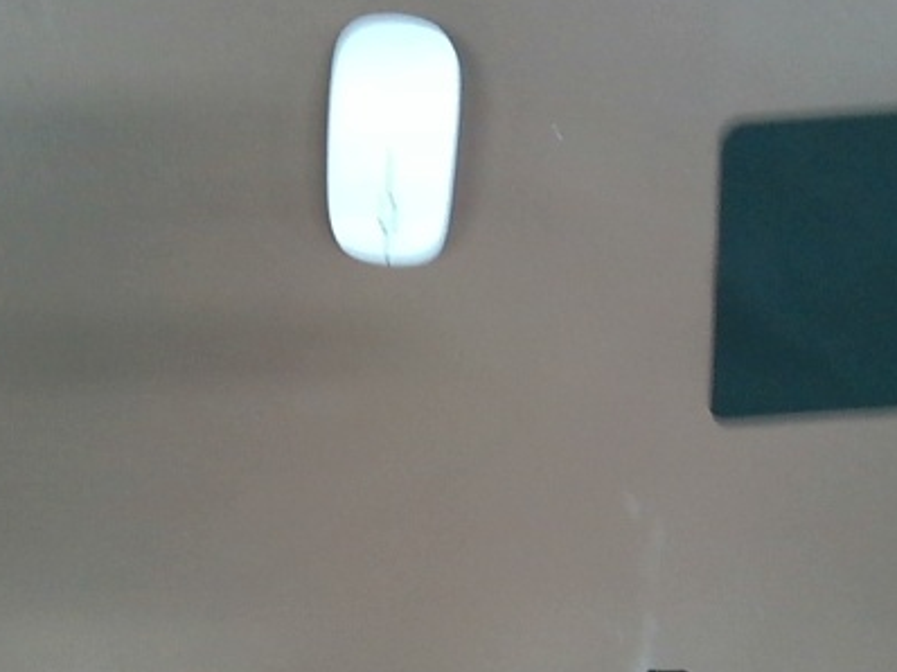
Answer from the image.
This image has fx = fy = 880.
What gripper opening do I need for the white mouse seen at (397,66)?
In reality, the white mouse seen at (397,66) is 5.9 centimeters wide.
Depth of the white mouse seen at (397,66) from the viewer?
The camera is separated from the white mouse seen at (397,66) by 38.6 centimeters.
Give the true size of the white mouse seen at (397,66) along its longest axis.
The estimated length of the white mouse seen at (397,66) is 11.3 centimeters.
